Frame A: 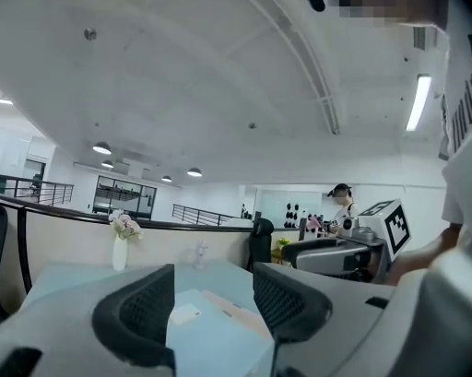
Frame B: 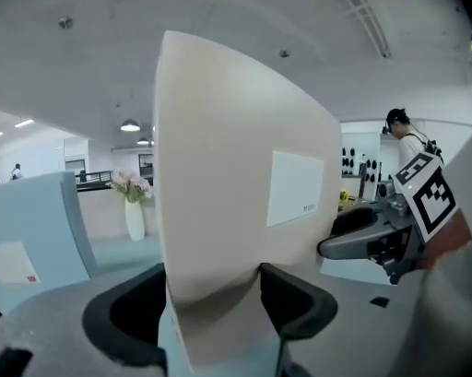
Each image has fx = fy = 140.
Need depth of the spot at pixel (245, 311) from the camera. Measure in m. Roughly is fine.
0.1 m.
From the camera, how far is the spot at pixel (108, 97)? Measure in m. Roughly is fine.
2.3 m.
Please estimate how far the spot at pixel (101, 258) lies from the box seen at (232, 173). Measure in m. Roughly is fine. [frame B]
0.6 m.
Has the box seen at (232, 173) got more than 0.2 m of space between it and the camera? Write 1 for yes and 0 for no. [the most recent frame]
0
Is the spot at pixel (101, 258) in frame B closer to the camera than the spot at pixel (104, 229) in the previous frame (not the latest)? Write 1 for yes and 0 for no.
1
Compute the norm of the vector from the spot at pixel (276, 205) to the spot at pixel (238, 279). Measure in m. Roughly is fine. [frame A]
5.2 m.
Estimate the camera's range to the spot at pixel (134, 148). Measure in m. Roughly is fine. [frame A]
4.5 m.
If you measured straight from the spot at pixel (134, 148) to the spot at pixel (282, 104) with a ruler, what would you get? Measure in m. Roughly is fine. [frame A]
5.3 m.
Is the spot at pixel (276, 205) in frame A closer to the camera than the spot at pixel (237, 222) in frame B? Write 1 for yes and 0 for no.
0
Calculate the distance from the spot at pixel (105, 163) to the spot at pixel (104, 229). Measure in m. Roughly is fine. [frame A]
6.1 m.
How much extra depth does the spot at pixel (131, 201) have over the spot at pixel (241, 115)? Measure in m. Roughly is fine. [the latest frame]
0.4 m.
